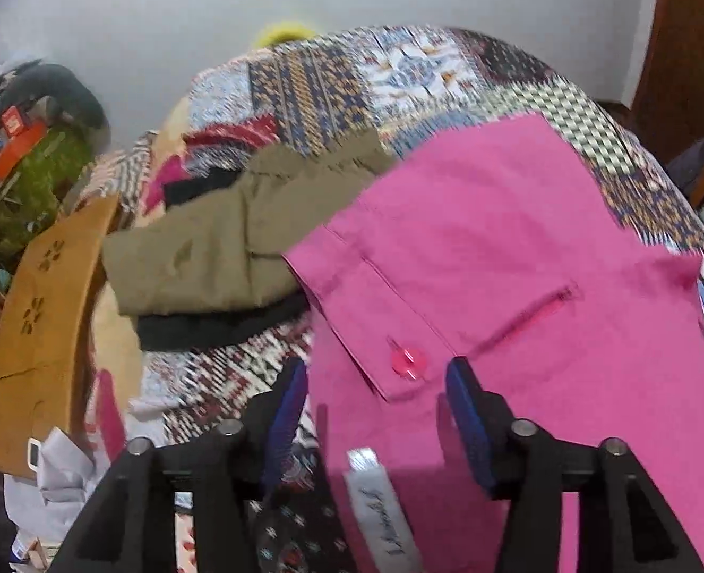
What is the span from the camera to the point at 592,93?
137.5cm

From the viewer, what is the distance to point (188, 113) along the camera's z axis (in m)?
0.465

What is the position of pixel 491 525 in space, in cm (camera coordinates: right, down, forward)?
(5.4, 9.7, 9.7)

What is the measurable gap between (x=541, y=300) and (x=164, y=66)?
147.1 cm

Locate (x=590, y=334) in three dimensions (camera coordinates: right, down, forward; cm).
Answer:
(12.5, 2.6, 13.8)

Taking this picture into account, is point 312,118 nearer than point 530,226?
No

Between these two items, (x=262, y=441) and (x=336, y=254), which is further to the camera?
(x=336, y=254)

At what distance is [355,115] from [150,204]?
1.119 feet

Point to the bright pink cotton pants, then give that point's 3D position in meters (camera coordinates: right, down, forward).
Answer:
(524, 280), at (0.094, -0.003, 0.162)

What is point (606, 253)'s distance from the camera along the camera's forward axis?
0.173 metres

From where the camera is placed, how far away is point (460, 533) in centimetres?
9.8

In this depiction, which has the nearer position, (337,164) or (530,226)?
(530,226)

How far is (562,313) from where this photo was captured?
0.148 m

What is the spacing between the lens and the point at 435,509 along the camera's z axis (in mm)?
108

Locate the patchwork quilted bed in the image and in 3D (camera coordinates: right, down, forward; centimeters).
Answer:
(332, 84), at (-3.9, -34.0, 47.6)

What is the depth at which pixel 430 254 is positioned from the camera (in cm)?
18.9

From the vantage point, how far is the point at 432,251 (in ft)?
0.624

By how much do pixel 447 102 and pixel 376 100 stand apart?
11.6 cm

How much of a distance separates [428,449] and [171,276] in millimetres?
269

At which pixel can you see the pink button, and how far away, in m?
(406, 364), 0.153 m
